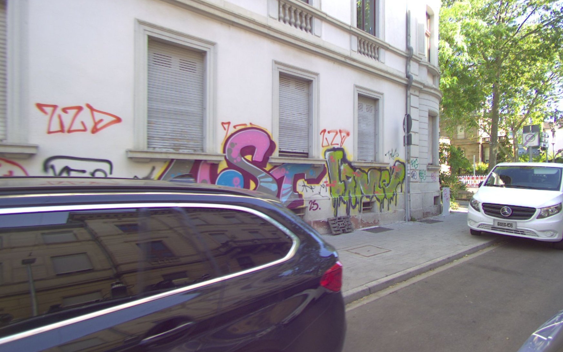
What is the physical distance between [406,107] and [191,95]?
23.8ft

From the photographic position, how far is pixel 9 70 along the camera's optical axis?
4151 millimetres

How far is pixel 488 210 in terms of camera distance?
24.0 feet

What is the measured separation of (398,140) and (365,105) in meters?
1.76

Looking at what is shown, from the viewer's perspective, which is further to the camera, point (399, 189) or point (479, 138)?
point (479, 138)

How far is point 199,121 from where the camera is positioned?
5.97 m

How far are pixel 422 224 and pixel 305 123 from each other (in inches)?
181

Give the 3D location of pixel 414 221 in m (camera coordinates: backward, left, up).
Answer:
(-9.63, -4.02, -1.33)

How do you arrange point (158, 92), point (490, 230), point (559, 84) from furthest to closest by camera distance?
point (559, 84) > point (490, 230) > point (158, 92)

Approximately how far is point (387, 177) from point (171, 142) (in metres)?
6.51

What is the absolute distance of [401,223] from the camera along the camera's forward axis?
9312 millimetres

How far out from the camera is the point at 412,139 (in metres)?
9.64

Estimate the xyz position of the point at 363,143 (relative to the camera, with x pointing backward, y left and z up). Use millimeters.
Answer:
(-9124, -2336, 884)

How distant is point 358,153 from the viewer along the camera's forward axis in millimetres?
8961

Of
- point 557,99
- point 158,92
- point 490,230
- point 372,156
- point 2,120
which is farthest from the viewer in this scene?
point 557,99

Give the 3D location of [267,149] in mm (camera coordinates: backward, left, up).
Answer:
(-6804, 289, 534)

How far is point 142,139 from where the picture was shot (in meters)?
5.21

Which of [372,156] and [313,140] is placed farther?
[372,156]

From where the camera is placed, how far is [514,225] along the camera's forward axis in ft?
22.7

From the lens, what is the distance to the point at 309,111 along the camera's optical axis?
25.4 ft

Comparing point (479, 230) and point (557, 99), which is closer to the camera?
point (479, 230)

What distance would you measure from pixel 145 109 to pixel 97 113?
0.69 meters

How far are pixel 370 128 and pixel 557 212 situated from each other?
466 centimetres
